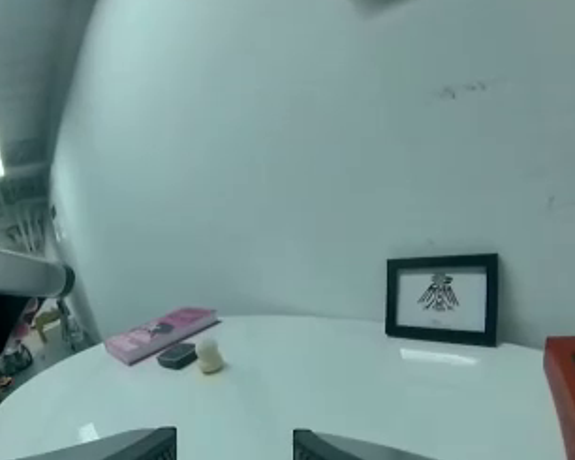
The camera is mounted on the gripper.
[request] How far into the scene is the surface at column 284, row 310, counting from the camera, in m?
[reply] 0.604 m
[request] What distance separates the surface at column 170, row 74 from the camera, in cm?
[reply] 73.8 cm
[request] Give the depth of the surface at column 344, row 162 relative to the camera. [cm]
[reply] 47.0 cm
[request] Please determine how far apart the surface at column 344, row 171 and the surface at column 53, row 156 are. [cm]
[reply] 294.3 cm
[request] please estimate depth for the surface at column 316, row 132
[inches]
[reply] 19.4 in
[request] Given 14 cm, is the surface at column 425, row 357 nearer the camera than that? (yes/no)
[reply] No
